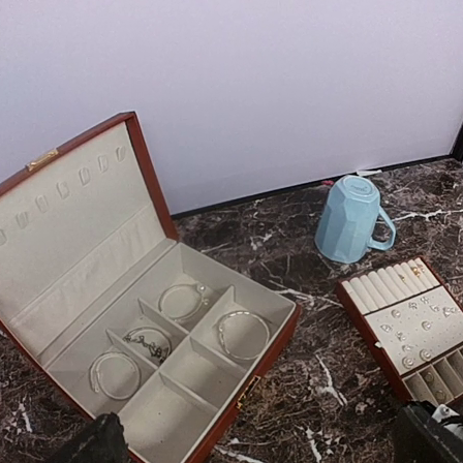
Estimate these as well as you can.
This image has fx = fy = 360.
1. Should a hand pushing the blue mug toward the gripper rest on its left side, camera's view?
no
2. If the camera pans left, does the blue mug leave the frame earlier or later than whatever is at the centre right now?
earlier
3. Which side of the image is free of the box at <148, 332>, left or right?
right
